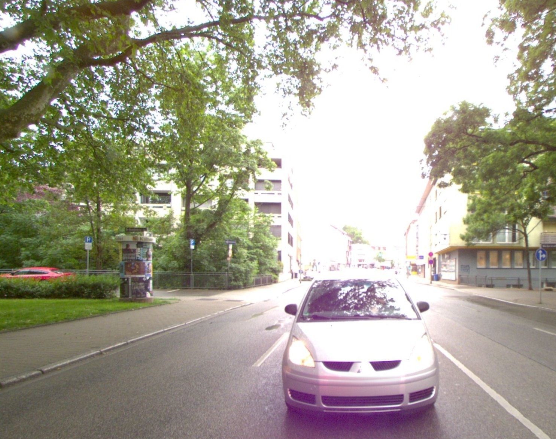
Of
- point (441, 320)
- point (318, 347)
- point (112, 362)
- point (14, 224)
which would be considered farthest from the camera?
point (14, 224)

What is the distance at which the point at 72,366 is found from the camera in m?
6.55

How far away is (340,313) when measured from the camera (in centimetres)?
510

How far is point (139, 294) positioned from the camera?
594 inches

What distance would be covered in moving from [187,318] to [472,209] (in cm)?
2354

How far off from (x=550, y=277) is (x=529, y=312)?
25.3 meters

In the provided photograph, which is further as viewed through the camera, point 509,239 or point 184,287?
point 509,239

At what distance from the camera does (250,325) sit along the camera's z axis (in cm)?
1044

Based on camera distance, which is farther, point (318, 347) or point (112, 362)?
point (112, 362)

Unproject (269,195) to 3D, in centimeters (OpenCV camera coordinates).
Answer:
(-54, -296, 4811)

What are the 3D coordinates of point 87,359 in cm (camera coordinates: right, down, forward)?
(-357, 273, 710)

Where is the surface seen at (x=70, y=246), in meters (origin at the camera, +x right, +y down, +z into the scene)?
(-14.46, 2.24, 28.17)

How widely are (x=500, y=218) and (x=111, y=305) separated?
24.4 metres

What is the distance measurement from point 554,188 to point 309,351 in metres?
19.2

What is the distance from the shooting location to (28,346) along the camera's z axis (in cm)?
814

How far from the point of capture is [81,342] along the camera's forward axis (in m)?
8.47

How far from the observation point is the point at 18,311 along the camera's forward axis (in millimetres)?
12414

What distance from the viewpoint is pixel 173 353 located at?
7291 mm

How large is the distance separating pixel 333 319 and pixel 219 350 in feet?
10.8

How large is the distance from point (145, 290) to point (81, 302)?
2873 millimetres

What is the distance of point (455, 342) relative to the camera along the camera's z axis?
21.7 ft

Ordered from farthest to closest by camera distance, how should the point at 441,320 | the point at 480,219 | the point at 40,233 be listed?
the point at 40,233
the point at 480,219
the point at 441,320

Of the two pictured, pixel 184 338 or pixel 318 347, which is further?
pixel 184 338
